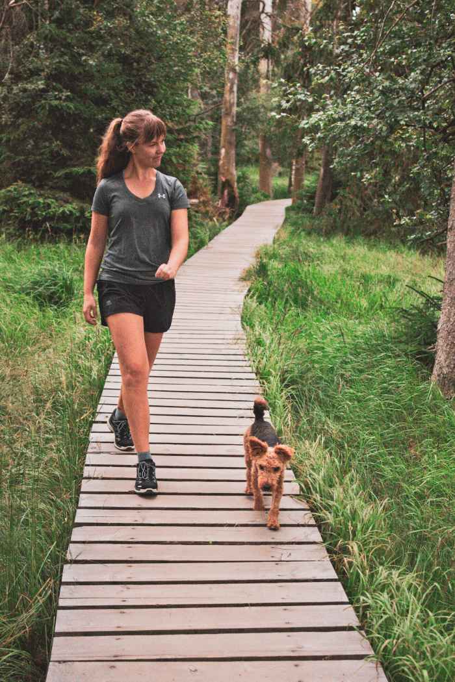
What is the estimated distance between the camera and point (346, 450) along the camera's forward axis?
14.5 ft

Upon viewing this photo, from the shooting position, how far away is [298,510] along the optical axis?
3500 mm

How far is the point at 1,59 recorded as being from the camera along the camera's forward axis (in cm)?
1226

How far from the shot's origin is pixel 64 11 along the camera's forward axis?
38.8 ft

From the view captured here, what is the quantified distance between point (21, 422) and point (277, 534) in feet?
9.42

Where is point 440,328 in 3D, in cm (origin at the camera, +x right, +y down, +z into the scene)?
(200, -11, 541)

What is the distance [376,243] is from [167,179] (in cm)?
1179

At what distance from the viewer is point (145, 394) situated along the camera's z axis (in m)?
3.48

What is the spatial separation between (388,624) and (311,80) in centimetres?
1751

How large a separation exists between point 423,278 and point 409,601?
26.5 ft

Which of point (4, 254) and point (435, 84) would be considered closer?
point (435, 84)

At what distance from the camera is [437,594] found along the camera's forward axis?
9.95ft

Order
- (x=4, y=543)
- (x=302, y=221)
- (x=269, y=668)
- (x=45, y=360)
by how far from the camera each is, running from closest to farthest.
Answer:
1. (x=269, y=668)
2. (x=4, y=543)
3. (x=45, y=360)
4. (x=302, y=221)

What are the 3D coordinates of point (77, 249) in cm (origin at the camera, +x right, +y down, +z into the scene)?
(-285, -174, 1092)

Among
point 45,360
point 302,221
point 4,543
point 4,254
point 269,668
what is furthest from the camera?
point 302,221

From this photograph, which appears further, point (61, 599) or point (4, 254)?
point (4, 254)

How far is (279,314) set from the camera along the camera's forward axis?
25.5 feet

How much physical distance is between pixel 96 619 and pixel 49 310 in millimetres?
5798

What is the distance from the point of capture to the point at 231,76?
65.9 ft

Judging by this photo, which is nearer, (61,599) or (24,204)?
(61,599)

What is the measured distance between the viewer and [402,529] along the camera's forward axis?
12.0 ft

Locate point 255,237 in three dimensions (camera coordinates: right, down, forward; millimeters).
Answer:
(751, -2818, 15664)

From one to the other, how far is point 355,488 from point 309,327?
384cm
